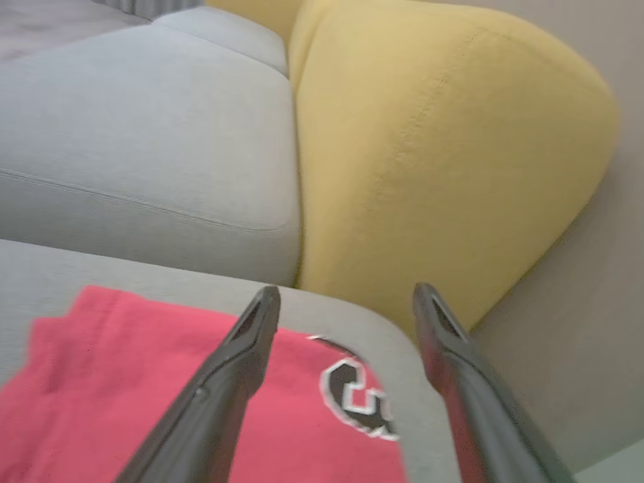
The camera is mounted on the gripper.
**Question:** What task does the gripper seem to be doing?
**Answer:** It seems to be reaching to pick up or handle a red cloth.

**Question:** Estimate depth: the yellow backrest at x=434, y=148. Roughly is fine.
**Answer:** 14 inches

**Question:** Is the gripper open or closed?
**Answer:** The gripper is open, with a clear gap between its two fingers.

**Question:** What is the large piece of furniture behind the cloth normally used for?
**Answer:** Sitting or lounging

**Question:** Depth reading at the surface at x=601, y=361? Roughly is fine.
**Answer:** 13 inches

